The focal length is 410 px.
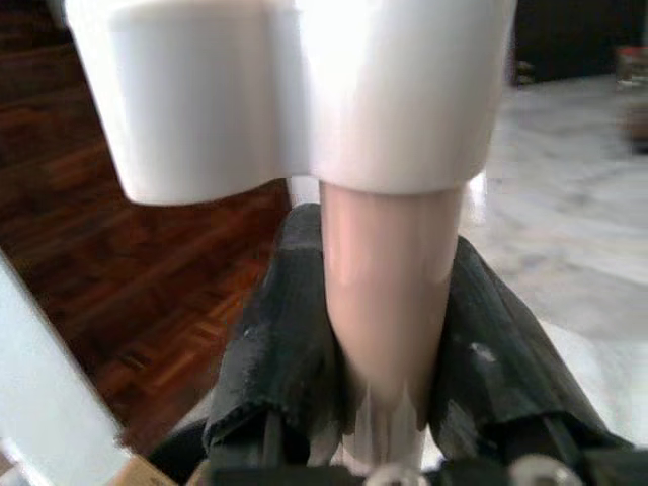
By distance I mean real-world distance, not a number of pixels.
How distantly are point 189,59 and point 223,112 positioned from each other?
10 millimetres

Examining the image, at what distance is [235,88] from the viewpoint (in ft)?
0.242

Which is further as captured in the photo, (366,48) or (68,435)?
(68,435)

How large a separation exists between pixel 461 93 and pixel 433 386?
0.164 ft

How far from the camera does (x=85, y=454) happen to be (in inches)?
32.26

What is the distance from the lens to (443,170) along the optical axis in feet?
0.256

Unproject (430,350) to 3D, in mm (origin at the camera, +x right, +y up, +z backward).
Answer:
(17, -18, -64)

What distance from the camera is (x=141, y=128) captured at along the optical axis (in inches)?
2.99

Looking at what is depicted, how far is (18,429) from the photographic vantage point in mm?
734

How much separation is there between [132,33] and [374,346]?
6.4 centimetres

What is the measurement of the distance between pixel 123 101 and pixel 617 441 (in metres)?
0.120

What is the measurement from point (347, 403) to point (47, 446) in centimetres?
95.4

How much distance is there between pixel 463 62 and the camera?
67 mm

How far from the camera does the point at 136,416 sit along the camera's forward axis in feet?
2.922

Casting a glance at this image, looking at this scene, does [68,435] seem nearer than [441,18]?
No

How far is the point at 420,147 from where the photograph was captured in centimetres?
7.4

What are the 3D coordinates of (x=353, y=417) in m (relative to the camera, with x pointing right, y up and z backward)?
(0.005, -0.031, -0.070)

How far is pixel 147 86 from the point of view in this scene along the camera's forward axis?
2.83 inches

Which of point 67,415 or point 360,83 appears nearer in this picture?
point 360,83

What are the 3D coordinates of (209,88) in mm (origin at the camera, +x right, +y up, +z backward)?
(-21, 26, -73)
